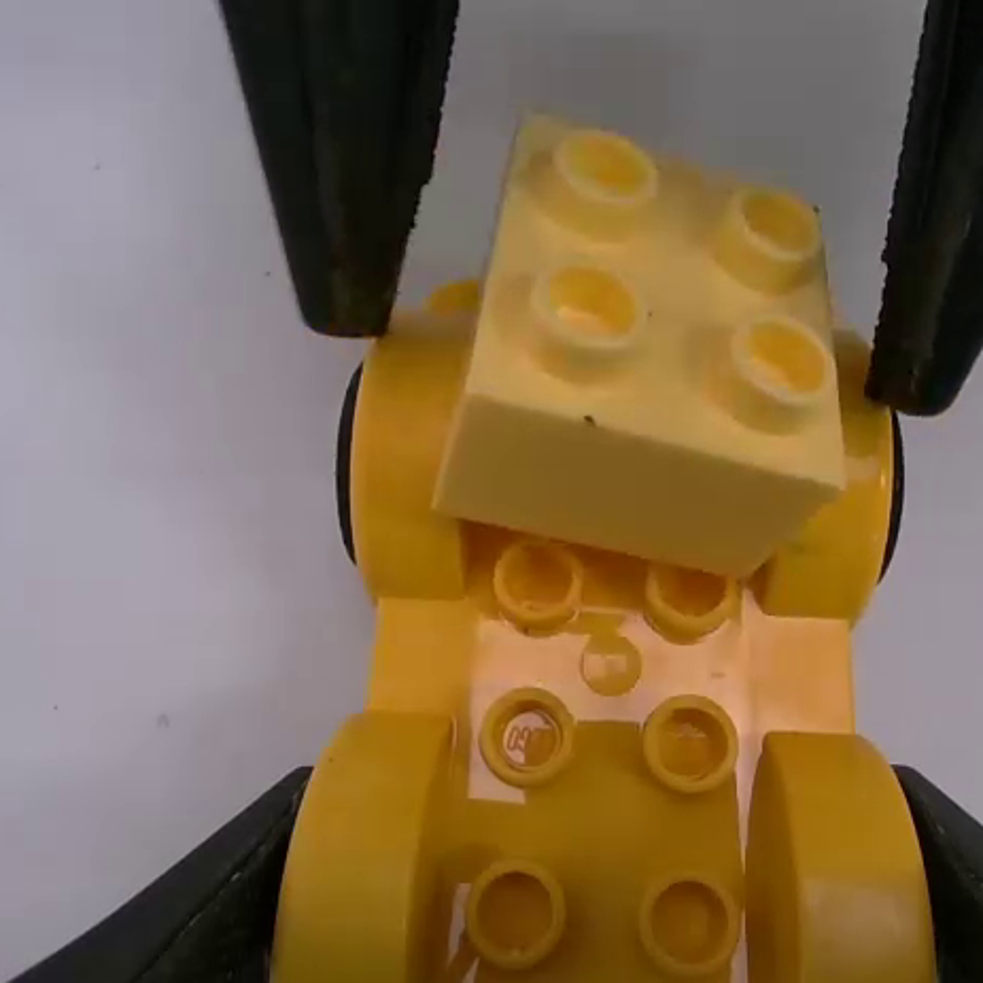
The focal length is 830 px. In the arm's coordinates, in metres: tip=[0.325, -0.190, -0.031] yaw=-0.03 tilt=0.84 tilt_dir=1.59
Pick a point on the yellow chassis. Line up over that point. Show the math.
Yellow chassis: pixel (610, 663)
Where the gripper would land: (592, 820)
Gap right in the image: about 0.004 m
Gap up in the image: about 0.015 m
Image right, in the arm's axes = (cos(yaw), sin(yaw)) = (cos(-0.03), sin(-0.03)) = (1.000, -0.030)
Image up, in the arm's axes = (-sin(yaw), cos(yaw)) = (0.030, 1.000)
Move = gap right * image right + gap up * image up = 0.004 * (1.000, -0.030) + 0.015 * (0.030, 1.000) = (0.004, 0.015) m
Goal = tip + move = (0.325, -0.190) + (0.004, 0.015) = (0.329, -0.175) m
Distance to move = sqrt(0.004^2 + 0.015^2) = 0.016 m
Already lined up (within 0.02 m)? 0.016 < 0.02, so yes
